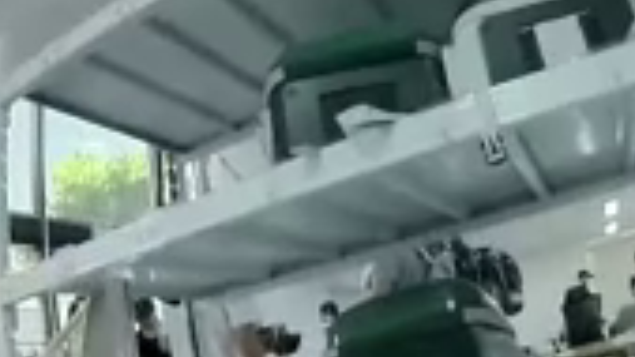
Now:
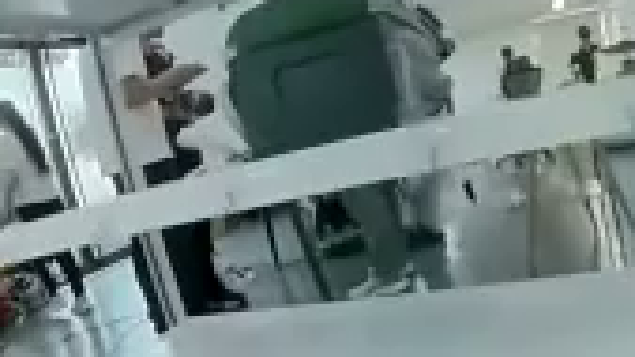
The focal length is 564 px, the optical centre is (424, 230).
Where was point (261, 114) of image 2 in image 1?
out of view
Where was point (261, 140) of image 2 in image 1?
out of view
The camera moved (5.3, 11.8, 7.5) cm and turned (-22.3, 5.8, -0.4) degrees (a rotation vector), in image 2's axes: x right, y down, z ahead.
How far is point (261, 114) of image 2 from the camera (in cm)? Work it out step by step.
Same point in image 1: out of view, so can't triangulate
Depth ≈ 84.8 cm
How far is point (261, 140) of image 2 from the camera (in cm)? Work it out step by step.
Same point in image 1: out of view, so can't triangulate
Depth ≈ 86.0 cm
